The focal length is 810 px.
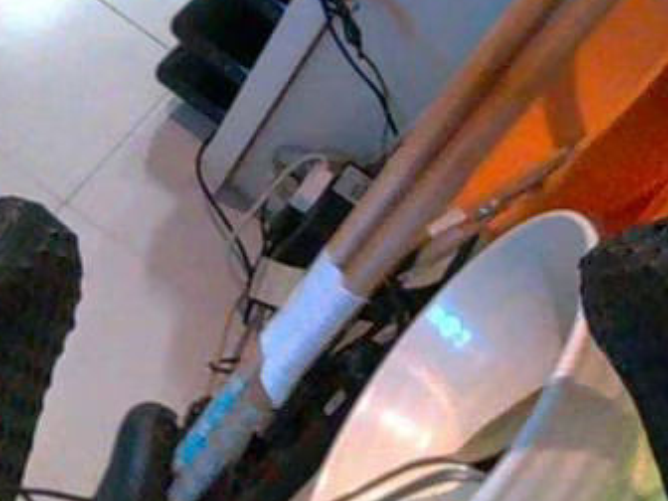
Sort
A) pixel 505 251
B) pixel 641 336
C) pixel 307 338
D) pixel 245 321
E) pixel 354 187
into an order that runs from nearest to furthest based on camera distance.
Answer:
pixel 641 336 < pixel 307 338 < pixel 505 251 < pixel 354 187 < pixel 245 321

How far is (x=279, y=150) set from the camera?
2.854ft

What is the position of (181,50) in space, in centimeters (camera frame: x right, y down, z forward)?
(-17.3, -22.6, 87.9)

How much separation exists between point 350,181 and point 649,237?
67.6cm

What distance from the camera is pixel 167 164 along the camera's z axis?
0.938 m

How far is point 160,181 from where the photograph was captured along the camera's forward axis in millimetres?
925

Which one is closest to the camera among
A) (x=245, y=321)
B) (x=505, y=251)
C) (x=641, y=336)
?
(x=641, y=336)

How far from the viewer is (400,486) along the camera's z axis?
32.2cm

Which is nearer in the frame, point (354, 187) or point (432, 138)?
point (432, 138)

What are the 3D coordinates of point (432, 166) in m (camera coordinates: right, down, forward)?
(0.017, -0.015, 0.142)

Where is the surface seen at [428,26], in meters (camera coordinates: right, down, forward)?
(0.077, -0.185, 0.650)

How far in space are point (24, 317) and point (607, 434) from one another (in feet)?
0.616

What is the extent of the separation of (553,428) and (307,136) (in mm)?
644

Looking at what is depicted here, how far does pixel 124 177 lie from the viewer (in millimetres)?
909

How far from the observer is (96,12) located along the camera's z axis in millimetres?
980

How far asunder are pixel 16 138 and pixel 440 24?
0.507 meters

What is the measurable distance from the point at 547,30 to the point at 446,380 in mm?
230

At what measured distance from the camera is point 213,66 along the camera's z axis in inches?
33.06

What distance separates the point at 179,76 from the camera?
0.887m

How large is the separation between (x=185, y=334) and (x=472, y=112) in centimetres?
76.2

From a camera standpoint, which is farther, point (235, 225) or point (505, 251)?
point (235, 225)

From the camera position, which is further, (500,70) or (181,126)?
(181,126)

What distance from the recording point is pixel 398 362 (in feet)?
1.174
